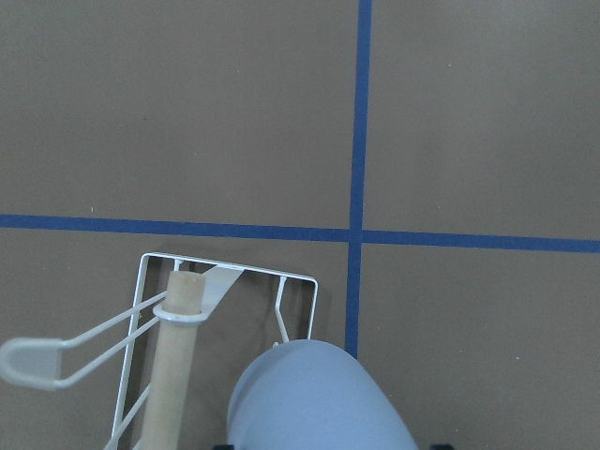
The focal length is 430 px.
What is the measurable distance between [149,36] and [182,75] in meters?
0.038

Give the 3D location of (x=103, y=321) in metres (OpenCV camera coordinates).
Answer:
(-0.149, 0.071, 0.329)

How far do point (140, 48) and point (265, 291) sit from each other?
8.08 inches

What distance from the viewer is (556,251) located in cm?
33.2

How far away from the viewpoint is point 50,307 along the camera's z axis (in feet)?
1.080

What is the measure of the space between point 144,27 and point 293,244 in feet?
0.647

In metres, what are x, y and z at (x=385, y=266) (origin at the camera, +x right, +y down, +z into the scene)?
(0.065, 0.030, 0.331)

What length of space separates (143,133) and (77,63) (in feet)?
0.238

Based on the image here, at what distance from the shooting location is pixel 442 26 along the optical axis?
1.072 feet

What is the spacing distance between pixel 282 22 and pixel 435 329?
260 mm

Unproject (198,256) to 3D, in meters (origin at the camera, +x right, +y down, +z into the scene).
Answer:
(-0.077, 0.022, 0.329)

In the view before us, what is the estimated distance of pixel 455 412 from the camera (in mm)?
334

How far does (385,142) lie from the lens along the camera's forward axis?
0.329 meters

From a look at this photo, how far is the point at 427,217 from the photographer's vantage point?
33.0 centimetres

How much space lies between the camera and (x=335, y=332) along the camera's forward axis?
0.331 meters

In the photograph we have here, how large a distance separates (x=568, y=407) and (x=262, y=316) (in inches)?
9.74

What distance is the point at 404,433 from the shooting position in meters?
0.158

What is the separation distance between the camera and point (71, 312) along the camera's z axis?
32.9 cm
